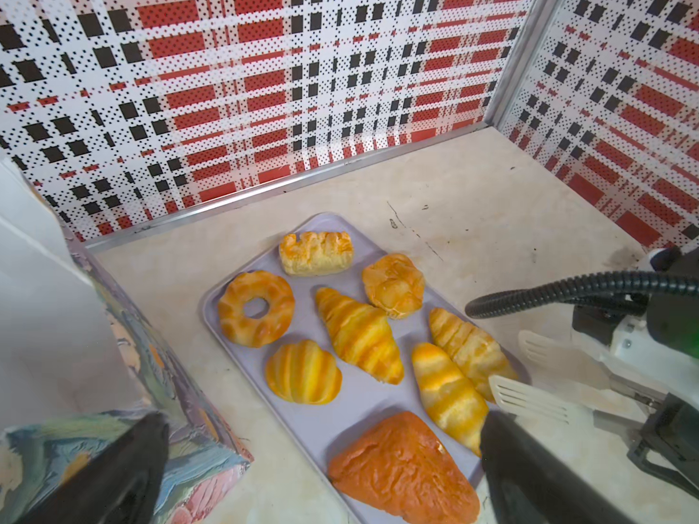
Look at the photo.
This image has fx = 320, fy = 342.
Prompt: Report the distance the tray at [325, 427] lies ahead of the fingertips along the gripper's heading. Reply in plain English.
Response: The approach-axis offset between the TCP and the tray at [325, 427] is 18.7 centimeters.

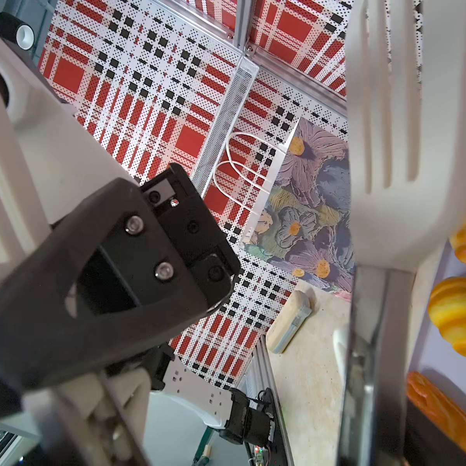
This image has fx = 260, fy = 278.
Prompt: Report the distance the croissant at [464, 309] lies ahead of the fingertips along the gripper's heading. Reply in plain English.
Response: The approach-axis offset between the TCP and the croissant at [464, 309] is 15.6 centimeters.

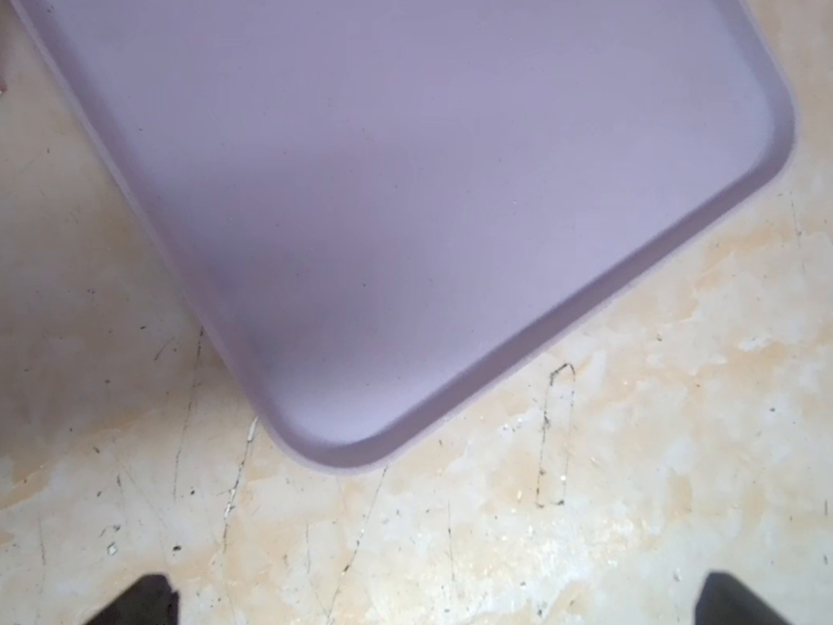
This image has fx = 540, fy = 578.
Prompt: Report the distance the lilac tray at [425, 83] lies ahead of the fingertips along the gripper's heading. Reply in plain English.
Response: The approach-axis offset between the TCP and the lilac tray at [425, 83] is 18.0 centimeters.

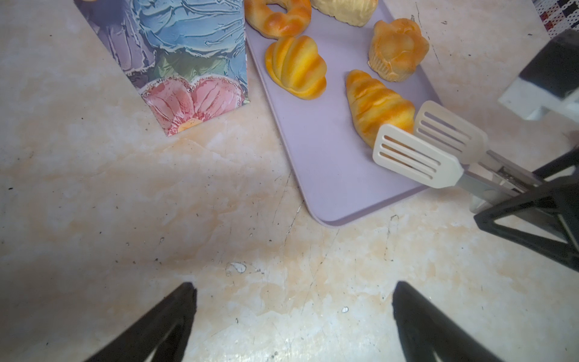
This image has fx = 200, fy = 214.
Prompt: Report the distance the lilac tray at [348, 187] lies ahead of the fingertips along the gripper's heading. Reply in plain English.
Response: The approach-axis offset between the TCP and the lilac tray at [348, 187] is 17.0 centimeters.

